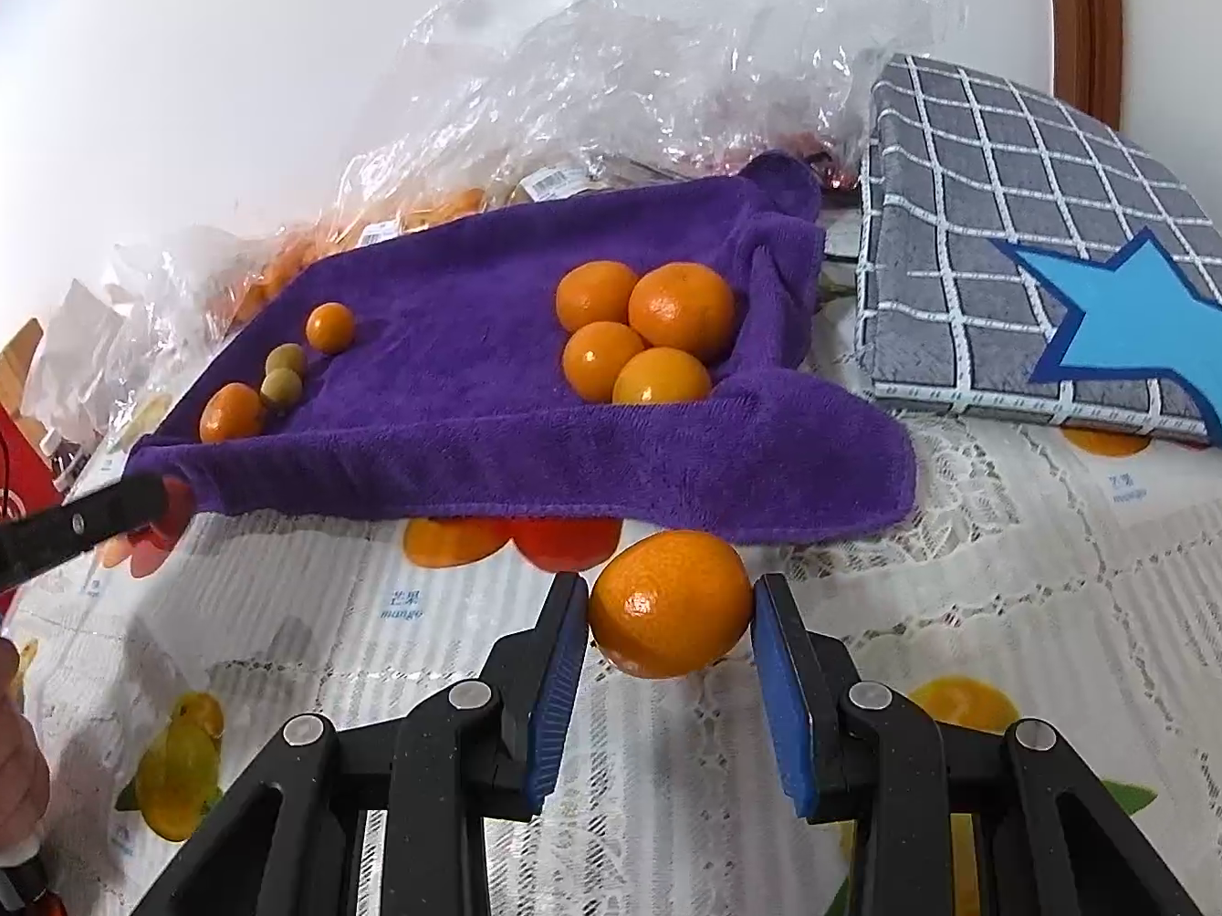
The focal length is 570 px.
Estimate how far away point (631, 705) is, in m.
0.132
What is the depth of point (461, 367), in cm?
25.6
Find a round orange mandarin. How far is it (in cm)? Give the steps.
Location: (670, 604)
Edge pixels: (594, 635), (746, 574)
Size in pixels = √((746 - 594)² + (635 - 574)²) = 164 px
True size ≈ 3.4 cm
Distance = focal length × true size / size in pixels = 570 × 3.4 / 164 = 11.8 cm
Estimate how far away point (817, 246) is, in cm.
21.9
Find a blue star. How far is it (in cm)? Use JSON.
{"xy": [1087, 272], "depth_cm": 20.3}
